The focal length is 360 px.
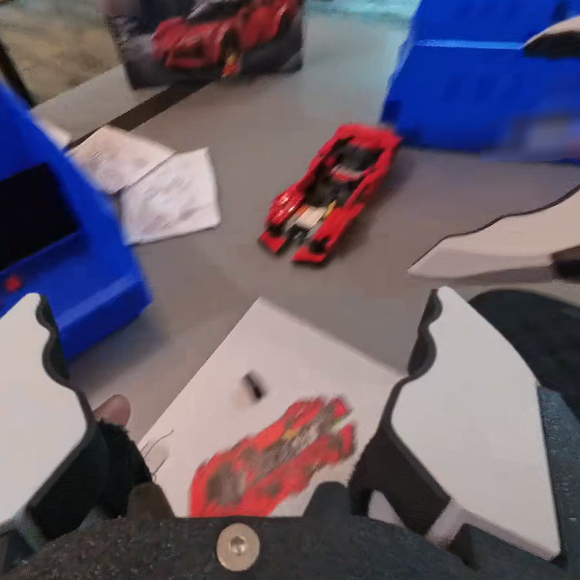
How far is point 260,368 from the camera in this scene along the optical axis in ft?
0.828

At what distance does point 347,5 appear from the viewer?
267.9cm

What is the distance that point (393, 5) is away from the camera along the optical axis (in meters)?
2.633

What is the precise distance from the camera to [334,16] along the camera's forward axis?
256.1 cm

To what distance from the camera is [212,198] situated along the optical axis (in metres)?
0.355

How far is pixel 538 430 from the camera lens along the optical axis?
0.076 m

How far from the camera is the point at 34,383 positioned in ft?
0.238

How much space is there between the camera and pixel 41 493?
0.054 m

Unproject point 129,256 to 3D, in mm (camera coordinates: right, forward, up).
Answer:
(-107, 221, 21)

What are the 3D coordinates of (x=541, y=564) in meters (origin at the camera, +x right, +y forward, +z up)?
(0.035, 0.056, -0.039)

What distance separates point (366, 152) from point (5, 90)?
348mm

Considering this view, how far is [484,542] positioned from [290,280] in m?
0.251

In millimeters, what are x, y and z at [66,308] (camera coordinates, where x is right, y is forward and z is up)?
(-191, 277, -16)

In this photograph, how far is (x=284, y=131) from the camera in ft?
1.451
